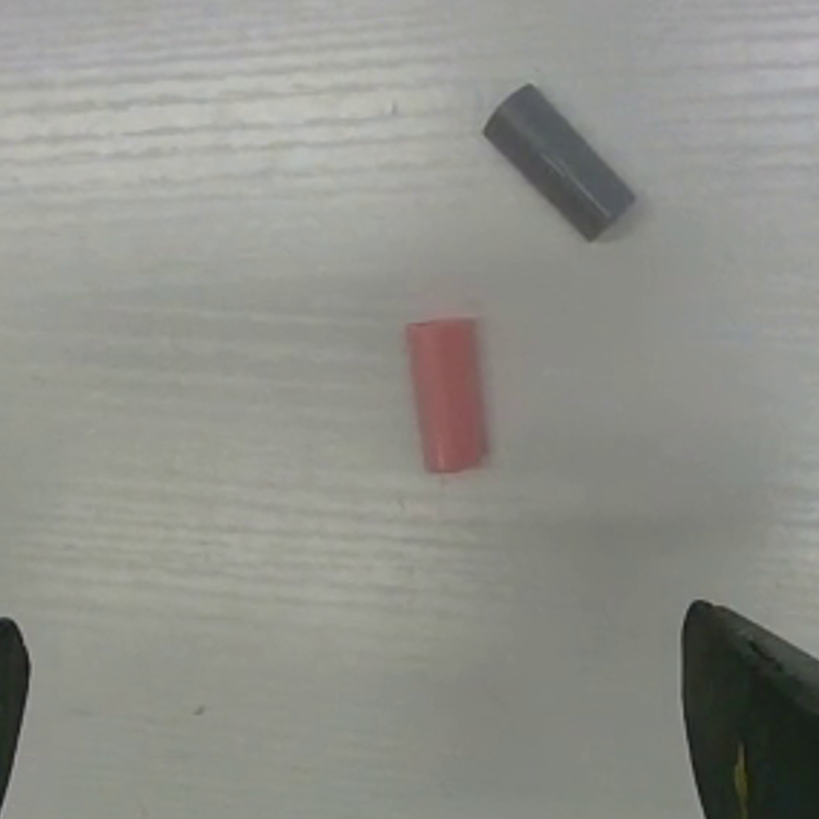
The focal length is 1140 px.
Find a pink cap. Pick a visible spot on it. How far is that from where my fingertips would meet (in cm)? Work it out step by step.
Where the fingertips would meet: pixel (348, 640), depth ~ 14.9 cm
Pink cap: pixel (445, 347), depth ~ 23.0 cm
Ahead = object depth - fingertip depth = 23.0 - 14.9 = 8.1 cm
Right of the fingertips ~ 1.7 cm
Down from the fingertips ~ -4.8 cm
Distance = sqrt(ahead**2 + right**2 + down**2) = sqrt(8.1**2 + 1.7**2 + (-4.8)**2) = 9.6 cm
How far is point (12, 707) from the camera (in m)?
0.146
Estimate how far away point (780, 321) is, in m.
0.220
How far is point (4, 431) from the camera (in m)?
0.262
